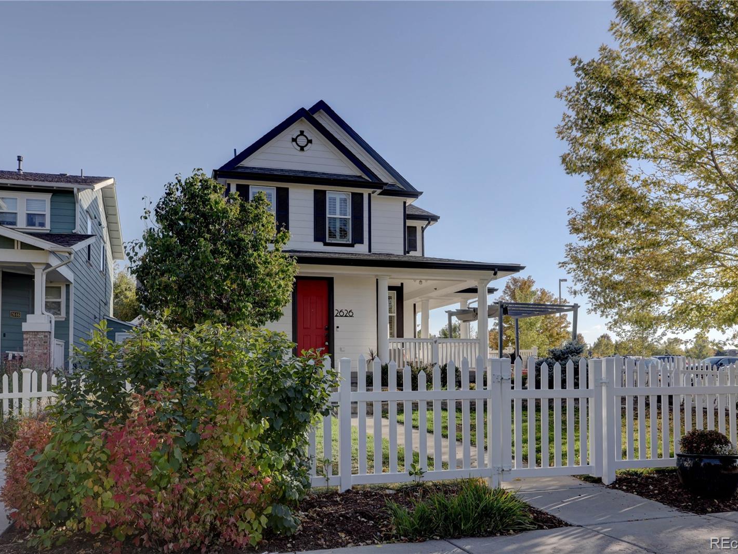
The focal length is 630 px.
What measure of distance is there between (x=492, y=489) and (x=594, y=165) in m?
7.29

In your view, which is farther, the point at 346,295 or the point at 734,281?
the point at 346,295

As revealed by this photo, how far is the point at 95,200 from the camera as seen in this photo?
850 inches

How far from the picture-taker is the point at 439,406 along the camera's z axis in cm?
629

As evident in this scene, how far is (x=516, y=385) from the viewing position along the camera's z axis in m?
6.50

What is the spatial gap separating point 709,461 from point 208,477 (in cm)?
471

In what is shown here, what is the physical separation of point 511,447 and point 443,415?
6.13m

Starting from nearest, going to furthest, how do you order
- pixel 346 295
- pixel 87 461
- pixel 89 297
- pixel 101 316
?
pixel 87 461 < pixel 346 295 < pixel 89 297 < pixel 101 316

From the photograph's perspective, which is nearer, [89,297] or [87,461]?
[87,461]

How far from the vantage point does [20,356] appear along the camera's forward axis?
14346 millimetres

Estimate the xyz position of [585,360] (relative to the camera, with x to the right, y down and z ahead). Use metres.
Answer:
(2.36, 0.90, 6.81)

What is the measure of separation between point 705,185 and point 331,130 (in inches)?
442

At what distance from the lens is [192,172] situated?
12.9 m

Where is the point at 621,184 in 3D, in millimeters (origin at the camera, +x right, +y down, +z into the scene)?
(4471, -1630, 11099)

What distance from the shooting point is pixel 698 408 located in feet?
24.0

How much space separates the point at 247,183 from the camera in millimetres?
16957

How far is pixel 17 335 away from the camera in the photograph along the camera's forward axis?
17064 mm

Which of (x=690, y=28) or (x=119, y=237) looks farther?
(x=119, y=237)

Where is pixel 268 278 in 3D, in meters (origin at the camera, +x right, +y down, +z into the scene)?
(-2.01, 0.02, 12.63)

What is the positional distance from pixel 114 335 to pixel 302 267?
15623 mm

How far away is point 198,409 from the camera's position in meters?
4.61

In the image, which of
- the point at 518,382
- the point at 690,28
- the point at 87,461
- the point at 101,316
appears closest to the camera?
the point at 87,461

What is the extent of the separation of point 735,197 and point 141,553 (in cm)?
951
